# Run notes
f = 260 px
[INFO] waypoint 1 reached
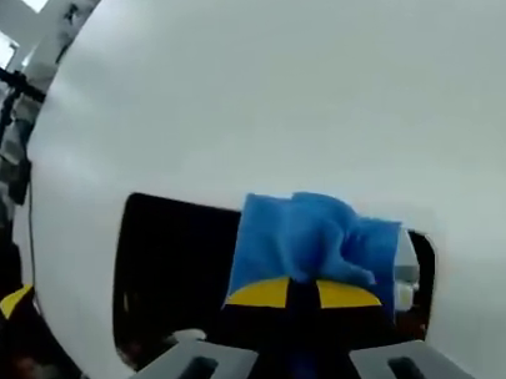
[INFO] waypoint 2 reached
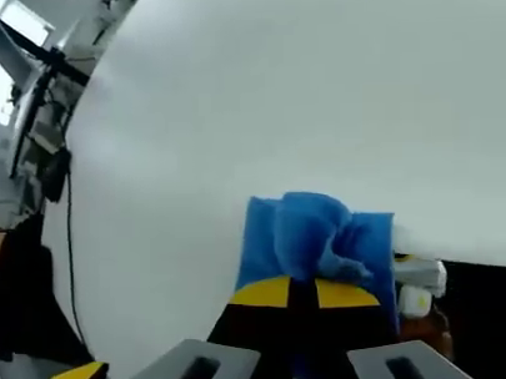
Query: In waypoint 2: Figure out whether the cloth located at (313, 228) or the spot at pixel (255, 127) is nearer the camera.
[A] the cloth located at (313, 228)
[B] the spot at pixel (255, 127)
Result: A
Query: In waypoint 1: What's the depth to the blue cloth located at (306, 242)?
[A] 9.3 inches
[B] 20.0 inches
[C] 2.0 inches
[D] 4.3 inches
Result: D
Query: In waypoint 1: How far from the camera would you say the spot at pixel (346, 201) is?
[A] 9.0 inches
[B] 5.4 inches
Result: B
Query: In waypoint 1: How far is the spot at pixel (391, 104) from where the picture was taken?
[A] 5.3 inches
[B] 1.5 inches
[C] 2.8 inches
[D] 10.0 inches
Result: A
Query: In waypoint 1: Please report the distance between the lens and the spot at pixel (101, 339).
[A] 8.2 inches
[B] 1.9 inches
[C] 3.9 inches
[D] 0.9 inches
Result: A
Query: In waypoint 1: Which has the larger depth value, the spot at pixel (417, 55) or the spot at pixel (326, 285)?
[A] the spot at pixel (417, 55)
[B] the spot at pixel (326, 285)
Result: A
